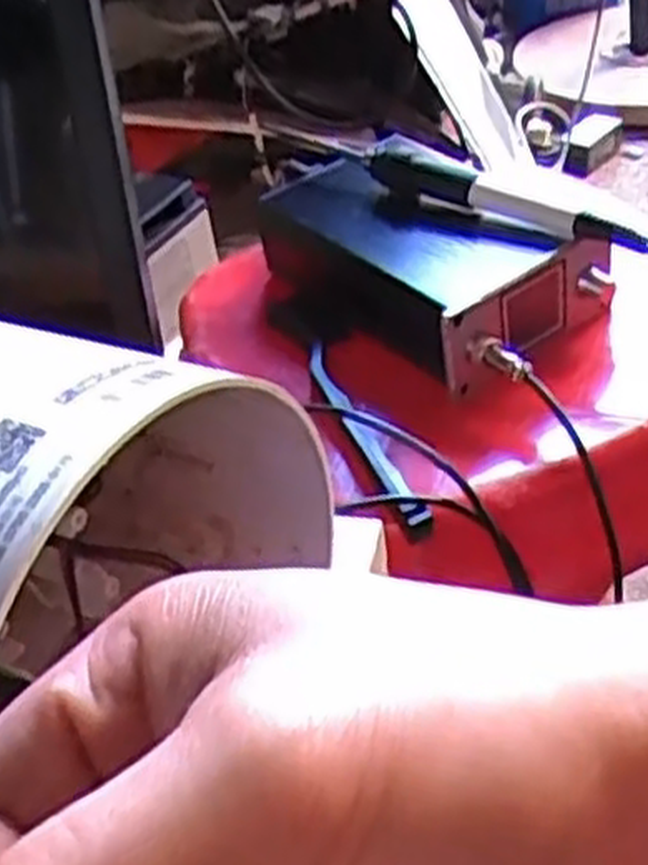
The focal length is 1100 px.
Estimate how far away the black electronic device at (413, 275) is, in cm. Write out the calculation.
Endpoints: (262, 197), (606, 309)
Physical size ≈ 18.0 cm
Size in pixels = √((606 - 262)² + (309 - 197)²) = 362 px
Depth = focal length · physical size / size in pixels = 1100 · 18.0 / 362 = 54.7 cm
